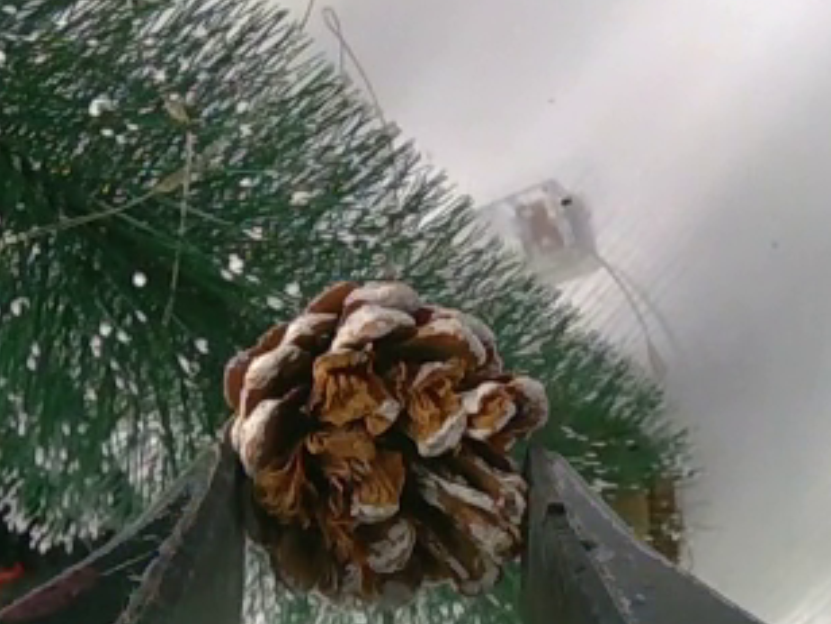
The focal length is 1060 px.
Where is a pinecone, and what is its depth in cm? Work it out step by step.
Pixel: (379, 411)
Edge pixels: (387, 284), (387, 603)
Apparent span = 603 - 284 = 319 px
True span ≈ 4.0 cm
Depth = focal length × true span / apparent span = 1060 × 4.0 / 319 = 13.3 cm
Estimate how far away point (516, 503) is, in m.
0.128
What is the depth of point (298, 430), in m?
0.131
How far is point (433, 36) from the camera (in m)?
0.495
